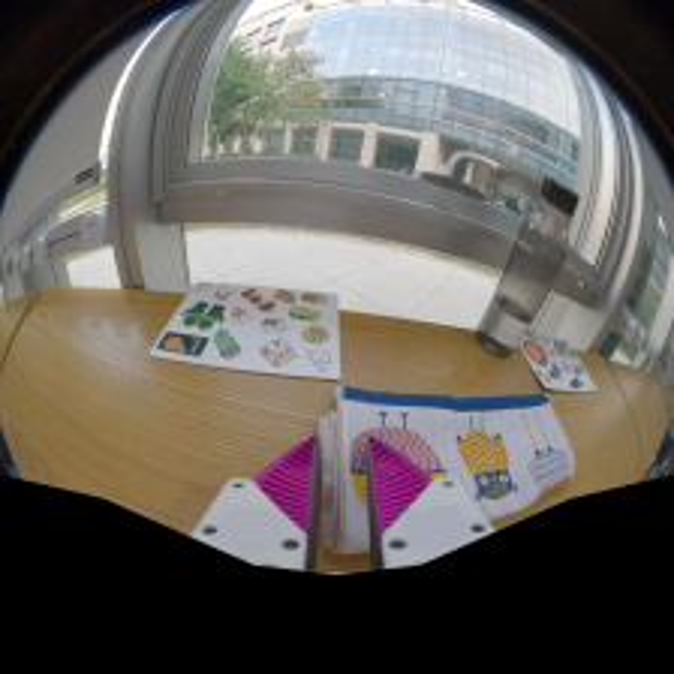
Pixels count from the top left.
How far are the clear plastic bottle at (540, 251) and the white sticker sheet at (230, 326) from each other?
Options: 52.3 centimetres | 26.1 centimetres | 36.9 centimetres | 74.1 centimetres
36.9 centimetres
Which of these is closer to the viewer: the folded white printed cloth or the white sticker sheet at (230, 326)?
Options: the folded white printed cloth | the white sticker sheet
the folded white printed cloth
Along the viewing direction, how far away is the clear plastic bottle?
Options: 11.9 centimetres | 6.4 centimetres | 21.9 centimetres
21.9 centimetres
